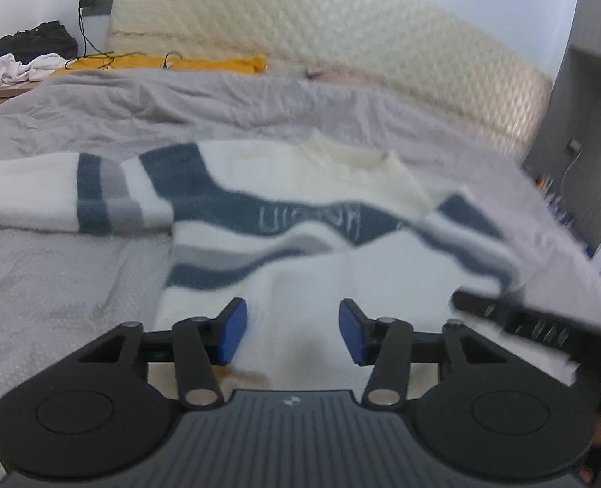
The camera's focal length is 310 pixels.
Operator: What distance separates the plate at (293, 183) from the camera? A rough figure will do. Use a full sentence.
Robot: I don't see the plate anywhere in the frame.
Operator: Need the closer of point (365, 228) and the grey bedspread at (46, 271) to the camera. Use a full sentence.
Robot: When point (365, 228) and the grey bedspread at (46, 271) are compared by distance to the camera, the closer is the grey bedspread at (46, 271).
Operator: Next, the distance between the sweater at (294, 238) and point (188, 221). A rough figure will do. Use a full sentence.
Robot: distance from the sweater at (294, 238) to point (188, 221) is roughly 4 inches
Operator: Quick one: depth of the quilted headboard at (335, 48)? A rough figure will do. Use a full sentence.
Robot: Measured from the camera, the quilted headboard at (335, 48) is 34 inches away.
